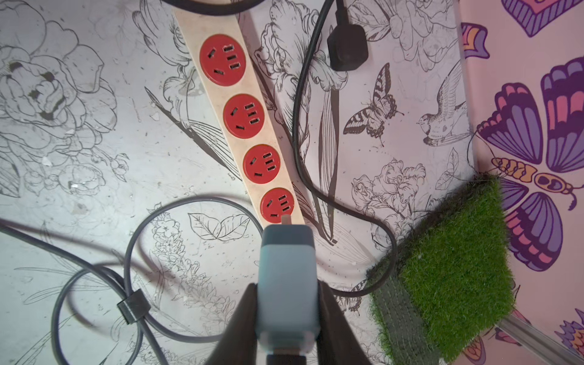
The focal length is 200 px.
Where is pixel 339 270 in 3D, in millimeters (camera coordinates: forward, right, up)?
(305, 78, -127)

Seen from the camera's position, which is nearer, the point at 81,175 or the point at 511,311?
the point at 81,175

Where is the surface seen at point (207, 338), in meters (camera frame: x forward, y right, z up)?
(0.259, -0.100, -0.188)

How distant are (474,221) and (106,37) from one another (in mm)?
512

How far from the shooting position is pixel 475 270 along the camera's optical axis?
37.7 centimetres

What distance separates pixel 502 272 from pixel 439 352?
194mm

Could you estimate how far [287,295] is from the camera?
82mm

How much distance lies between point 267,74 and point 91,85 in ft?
0.498

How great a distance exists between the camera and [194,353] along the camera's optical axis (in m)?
0.258

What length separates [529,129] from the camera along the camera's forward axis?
297mm

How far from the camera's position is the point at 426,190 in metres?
0.327

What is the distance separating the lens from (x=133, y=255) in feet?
0.691

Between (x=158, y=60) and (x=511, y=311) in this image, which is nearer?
(x=158, y=60)

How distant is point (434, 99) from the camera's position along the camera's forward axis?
292 mm

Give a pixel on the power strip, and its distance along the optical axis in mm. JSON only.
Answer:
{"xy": [232, 88], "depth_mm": 179}

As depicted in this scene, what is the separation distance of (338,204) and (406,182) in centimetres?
12.3

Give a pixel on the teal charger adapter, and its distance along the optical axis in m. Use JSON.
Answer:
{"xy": [286, 269], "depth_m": 0.089}

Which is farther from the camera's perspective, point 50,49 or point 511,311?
point 511,311

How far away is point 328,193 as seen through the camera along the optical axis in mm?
269
